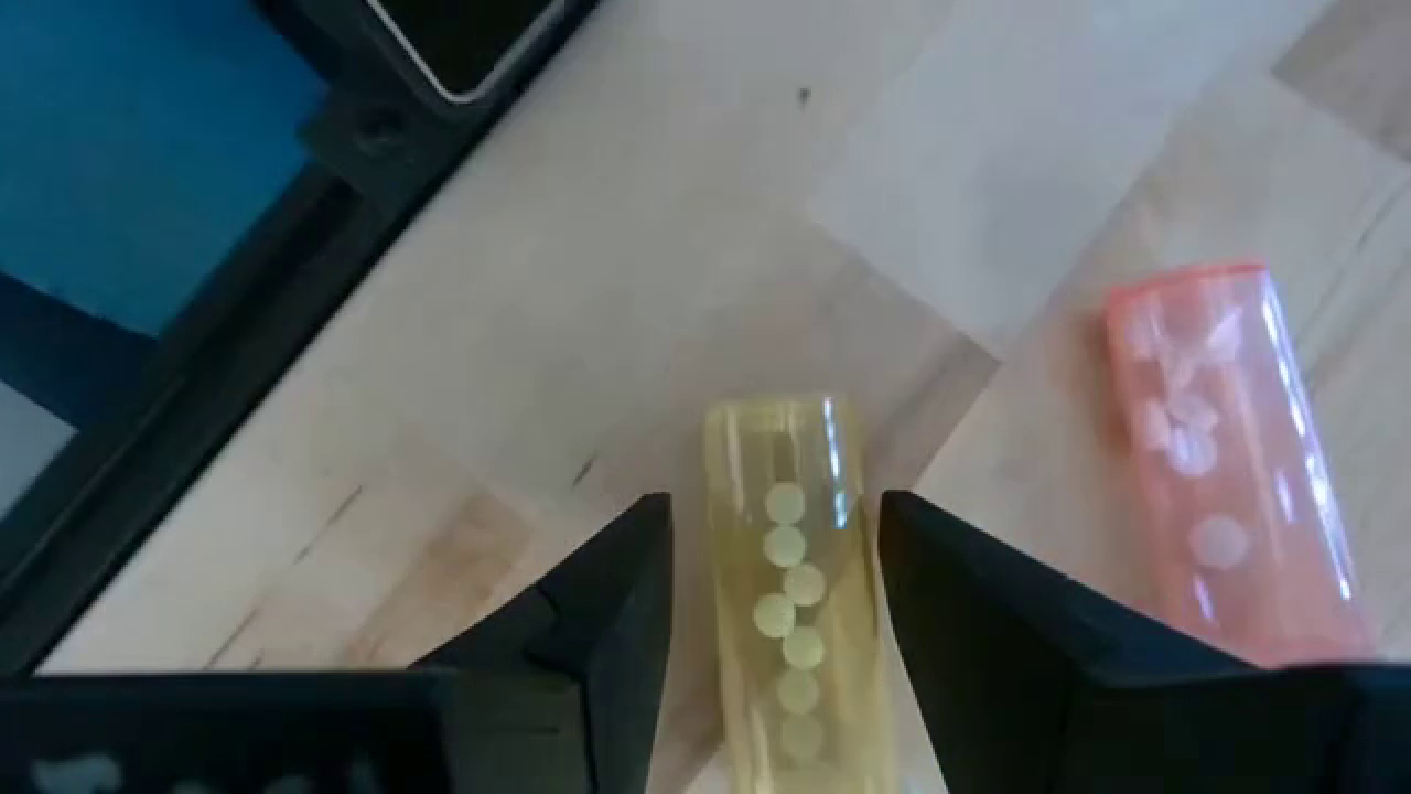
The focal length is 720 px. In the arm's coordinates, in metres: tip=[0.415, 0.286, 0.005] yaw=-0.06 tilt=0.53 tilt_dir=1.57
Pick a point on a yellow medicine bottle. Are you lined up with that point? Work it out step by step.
Yellow medicine bottle: pixel (783, 578)
Where the gripper would land: (787, 519)
Error right in the picture ≈ -0.001 m
Error up in the picture ≈ -0.009 m
Picture right, in the arm's axes = (cos(yaw), sin(yaw)) = (cos(-0.06), sin(-0.06)) = (0.998, -0.060)
Picture up, in the arm's axes = (-sin(yaw), cos(yaw)) = (0.060, 0.998)
Move = error right × picture right + error up × picture up = -0.001 × (0.998, -0.060) + (-0.009) × (0.060, 0.998) = (-0.002, -0.009) m
Target = tip + move = (0.415, 0.286) + (-0.002, -0.009) = (0.413, 0.277) m
Length of the move = √((-0.002)² + (-0.009)²) = 0.009 m
Lined up (within 0.02 m)? 0.009 < 0.02, so yes
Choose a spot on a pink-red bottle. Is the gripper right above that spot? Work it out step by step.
Pink-red bottle: pixel (1202, 466)
Where the gripper would land: (787, 519)
Error right in the picture ≈ 0.067 m
Error up in the picture ≈ 0.009 m
Picture right, in the arm's axes = (cos(yaw), sin(yaw)) = (cos(-0.06), sin(-0.06)) = (0.998, -0.060)
Picture up, in the arm's axes = (-sin(yaw), cos(yaw)) = (0.060, 0.998)
Move = error right × picture right + error up × picture up = 0.067 × (0.998, -0.060) + 0.009 × (0.060, 0.998) = (0.067, 0.005) m
Target = tip + move = (0.415, 0.286) + (0.067, 0.005) = (0.482, 0.291) m
Length of the move = √(0.067² + 0.005²) = 0.067 m
Lined up (within 0.02 m)? 0.067 ≥ 0.02, so no
